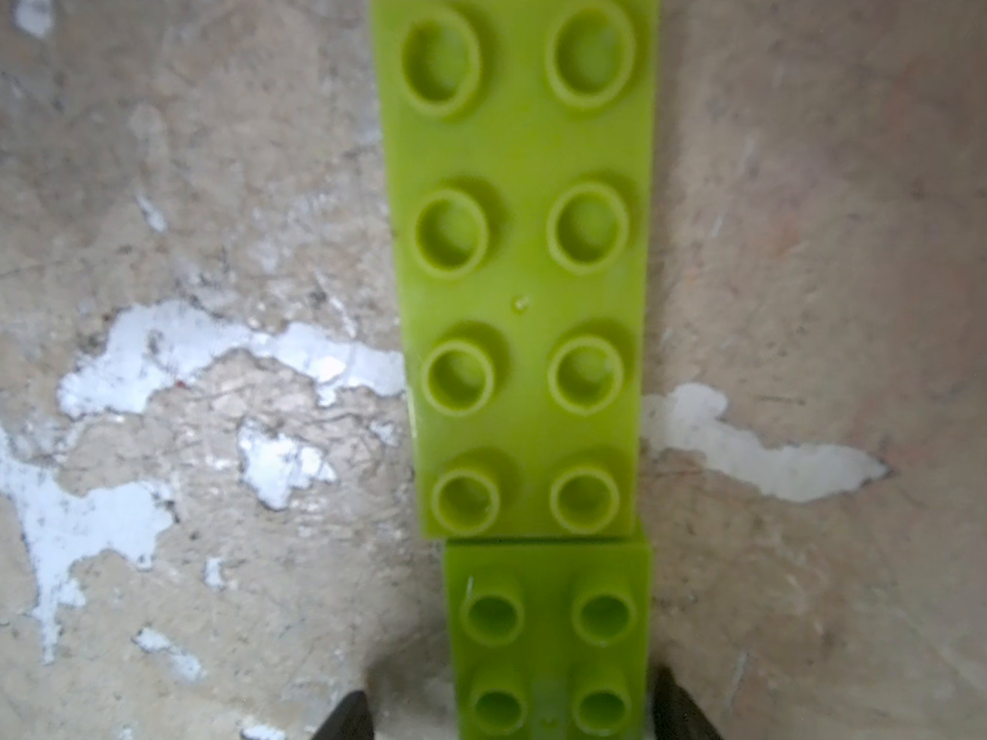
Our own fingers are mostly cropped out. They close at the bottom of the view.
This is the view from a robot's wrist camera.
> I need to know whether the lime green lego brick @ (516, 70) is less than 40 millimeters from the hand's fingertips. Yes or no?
no
